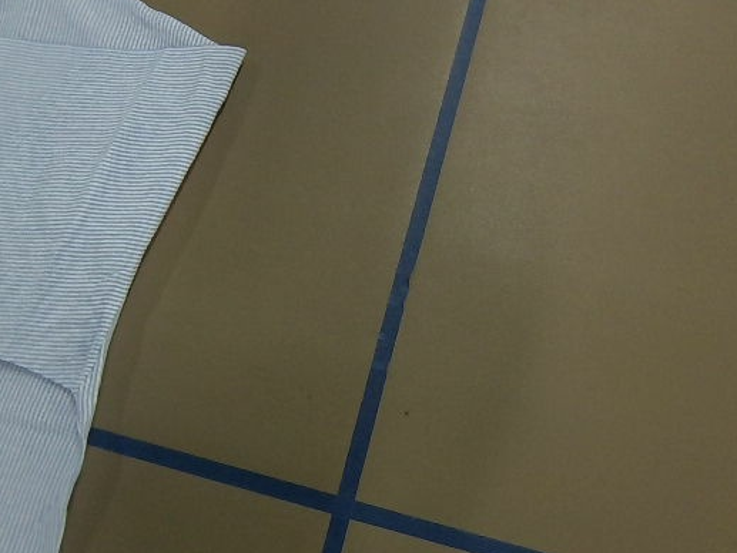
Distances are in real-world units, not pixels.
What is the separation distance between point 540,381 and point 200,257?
20.6cm

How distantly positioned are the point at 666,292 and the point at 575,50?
6.28 inches

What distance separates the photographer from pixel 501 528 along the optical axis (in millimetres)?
353

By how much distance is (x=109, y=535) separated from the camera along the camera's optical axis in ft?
1.132

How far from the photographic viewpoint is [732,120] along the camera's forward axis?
41.0 centimetres

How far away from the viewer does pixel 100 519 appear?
1.137 feet

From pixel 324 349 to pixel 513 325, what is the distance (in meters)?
0.108

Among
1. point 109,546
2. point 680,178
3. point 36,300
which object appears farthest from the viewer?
point 680,178

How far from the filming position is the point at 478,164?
1.309 feet

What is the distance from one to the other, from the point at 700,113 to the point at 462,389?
225mm

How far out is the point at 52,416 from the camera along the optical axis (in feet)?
1.172

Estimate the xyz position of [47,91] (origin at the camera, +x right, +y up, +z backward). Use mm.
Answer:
(-199, 115, -402)

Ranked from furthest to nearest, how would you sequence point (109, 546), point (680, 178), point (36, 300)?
point (680, 178), point (36, 300), point (109, 546)

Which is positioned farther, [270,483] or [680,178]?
[680,178]

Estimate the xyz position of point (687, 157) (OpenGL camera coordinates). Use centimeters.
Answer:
(19.1, 7.1, -40.3)

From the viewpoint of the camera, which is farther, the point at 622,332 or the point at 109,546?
the point at 622,332

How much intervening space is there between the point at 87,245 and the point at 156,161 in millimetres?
64

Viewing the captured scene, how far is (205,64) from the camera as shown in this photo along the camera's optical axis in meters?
0.409

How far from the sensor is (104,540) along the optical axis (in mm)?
344

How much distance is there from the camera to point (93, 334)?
0.366 metres

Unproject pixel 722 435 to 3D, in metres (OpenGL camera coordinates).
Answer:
(0.193, -0.087, -0.367)

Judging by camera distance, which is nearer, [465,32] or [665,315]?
[665,315]

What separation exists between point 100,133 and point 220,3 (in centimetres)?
11.3
